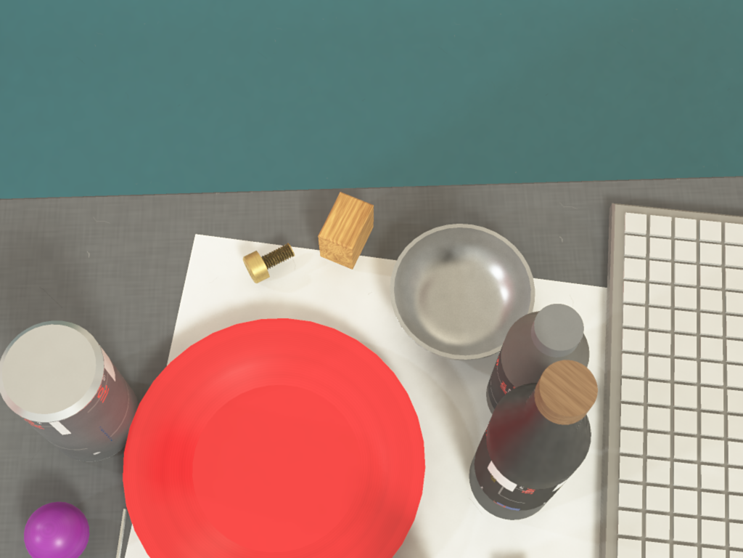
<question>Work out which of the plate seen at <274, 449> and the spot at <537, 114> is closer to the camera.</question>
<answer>the plate seen at <274, 449></answer>
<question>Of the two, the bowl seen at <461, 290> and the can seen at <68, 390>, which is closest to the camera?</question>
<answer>the can</answer>
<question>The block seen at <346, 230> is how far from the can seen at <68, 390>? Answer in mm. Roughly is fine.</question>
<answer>236 millimeters</answer>
